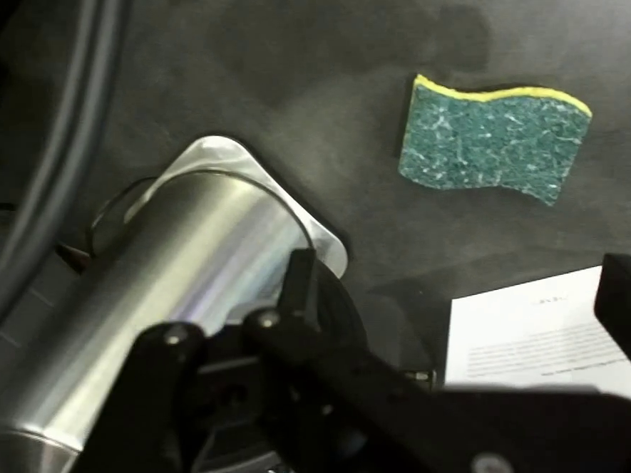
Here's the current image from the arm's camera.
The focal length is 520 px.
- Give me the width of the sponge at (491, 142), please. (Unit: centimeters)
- Roughly 6.5 cm.
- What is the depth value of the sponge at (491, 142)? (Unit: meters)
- Maybe 0.340 m.
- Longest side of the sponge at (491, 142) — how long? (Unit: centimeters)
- 11.1 cm end to end.
